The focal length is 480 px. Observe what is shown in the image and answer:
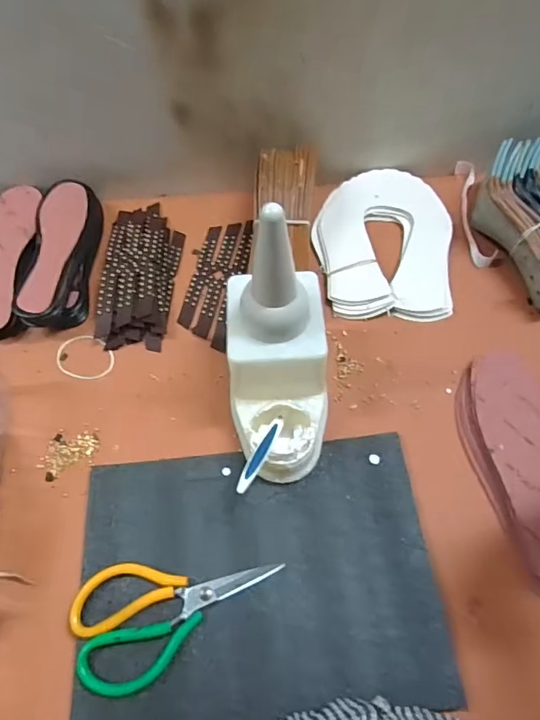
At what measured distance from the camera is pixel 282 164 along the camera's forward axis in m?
0.643

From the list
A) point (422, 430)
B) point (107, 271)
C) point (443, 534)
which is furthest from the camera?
point (107, 271)

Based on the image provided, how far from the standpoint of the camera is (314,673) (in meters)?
0.428

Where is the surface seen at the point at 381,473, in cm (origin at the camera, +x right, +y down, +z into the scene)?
(11.8, 12.0, 51.2)

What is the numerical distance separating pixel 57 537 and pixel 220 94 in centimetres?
55.3

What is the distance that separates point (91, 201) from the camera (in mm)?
674

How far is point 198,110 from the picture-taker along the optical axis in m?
0.628

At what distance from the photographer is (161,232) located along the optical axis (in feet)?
2.190

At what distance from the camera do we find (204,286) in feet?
2.116

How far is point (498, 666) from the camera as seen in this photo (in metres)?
0.438

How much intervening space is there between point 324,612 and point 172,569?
151mm

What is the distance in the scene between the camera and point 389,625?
1.451 feet

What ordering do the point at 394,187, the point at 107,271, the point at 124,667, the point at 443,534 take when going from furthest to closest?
the point at 394,187 > the point at 107,271 > the point at 443,534 > the point at 124,667

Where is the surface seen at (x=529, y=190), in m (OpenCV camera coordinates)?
(0.332, -0.218, 0.621)

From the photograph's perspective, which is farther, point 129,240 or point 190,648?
point 129,240

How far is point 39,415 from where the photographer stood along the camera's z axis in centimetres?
55.9

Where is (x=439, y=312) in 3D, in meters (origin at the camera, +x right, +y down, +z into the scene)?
(0.216, -0.061, 0.620)

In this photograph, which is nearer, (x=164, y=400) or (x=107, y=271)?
(x=164, y=400)

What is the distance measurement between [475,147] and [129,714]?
31.90 inches

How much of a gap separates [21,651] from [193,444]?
24.6 cm

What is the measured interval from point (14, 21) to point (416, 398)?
0.635 metres

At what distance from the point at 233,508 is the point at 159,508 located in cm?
7.7

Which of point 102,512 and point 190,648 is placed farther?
point 102,512
